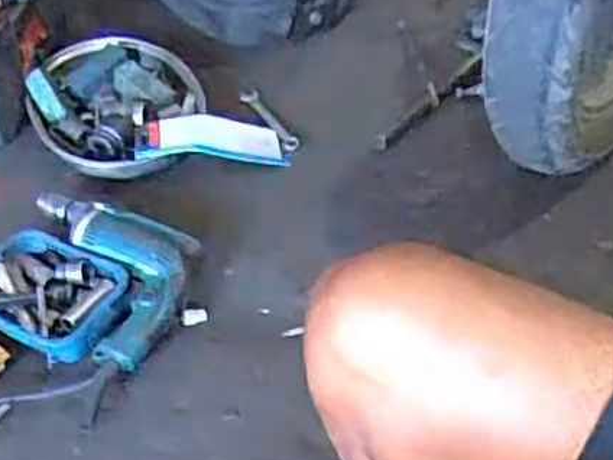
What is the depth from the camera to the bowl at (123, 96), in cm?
120.3
